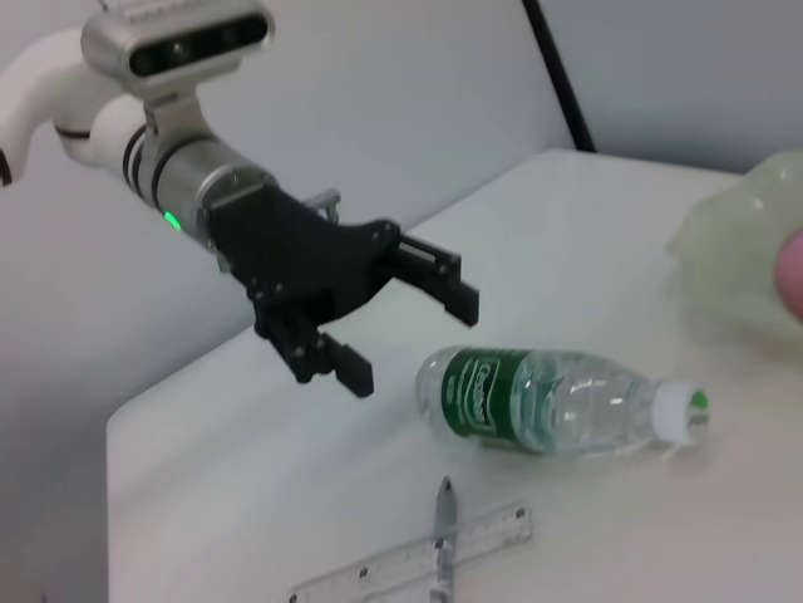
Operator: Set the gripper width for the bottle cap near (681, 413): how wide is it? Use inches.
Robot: Approximately 1.1 in.
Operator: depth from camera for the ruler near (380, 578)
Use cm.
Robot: Close to 42.6 cm.
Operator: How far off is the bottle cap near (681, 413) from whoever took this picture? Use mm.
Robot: Depth: 376 mm.
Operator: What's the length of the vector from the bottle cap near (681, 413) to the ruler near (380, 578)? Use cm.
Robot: I'd say 18.6 cm.
